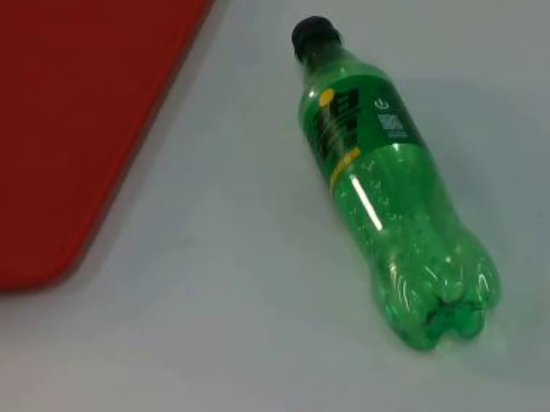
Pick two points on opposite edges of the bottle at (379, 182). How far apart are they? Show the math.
True size ~ 5.8 cm
Opposite edges: (335, 205), (431, 156)
Size in pixels = sqrt((431 - 335)**2 + (205 - 156)**2) = 108 px
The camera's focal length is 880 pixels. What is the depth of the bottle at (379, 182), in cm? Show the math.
Depth = focal length * true size / size in pixels = 880 * 5.8 / 108 = 47.3 cm
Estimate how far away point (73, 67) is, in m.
0.599
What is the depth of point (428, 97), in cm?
58.3
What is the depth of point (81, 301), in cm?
47.7
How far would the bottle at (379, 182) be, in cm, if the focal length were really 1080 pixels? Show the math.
Depth = focal length * true size / size in pixels = 1080 * 5.8 / 108 = 58.0 cm
